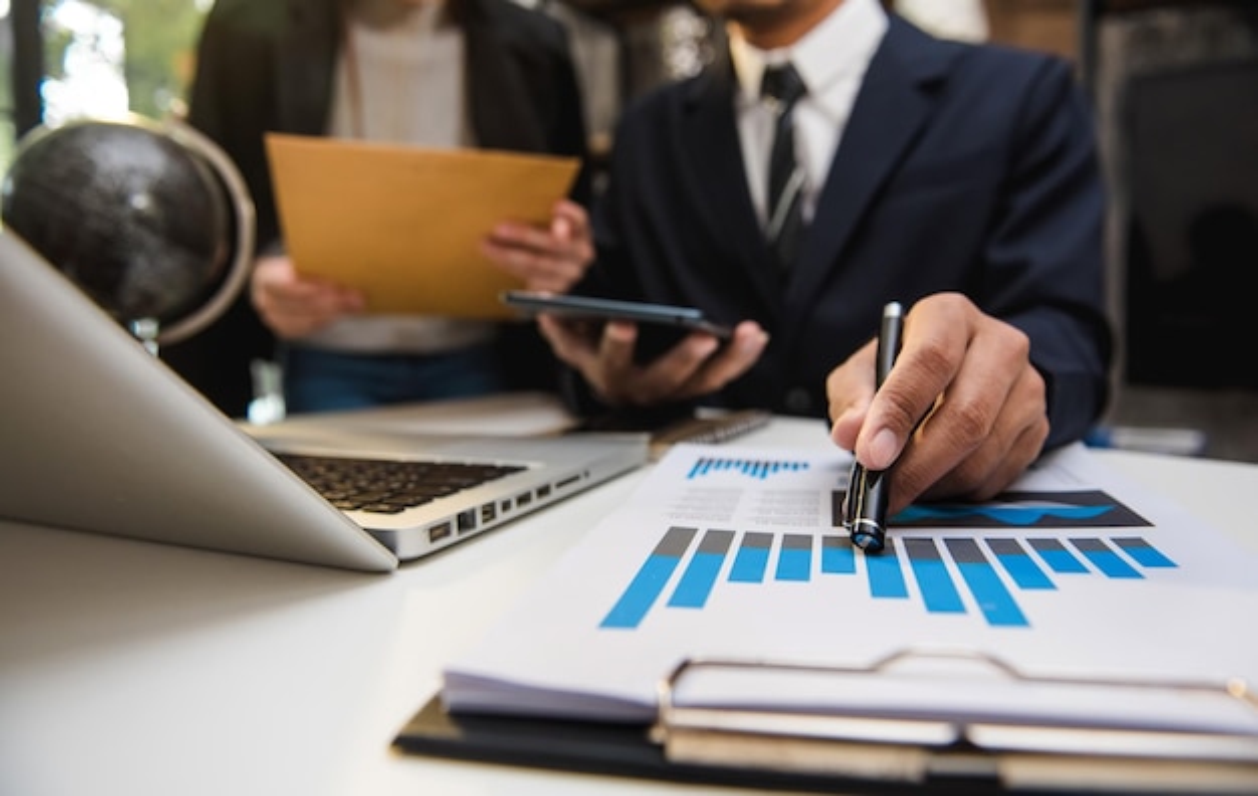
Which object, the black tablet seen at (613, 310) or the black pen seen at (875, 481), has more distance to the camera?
The black tablet.

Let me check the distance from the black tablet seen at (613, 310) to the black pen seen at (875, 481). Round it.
31 centimetres.

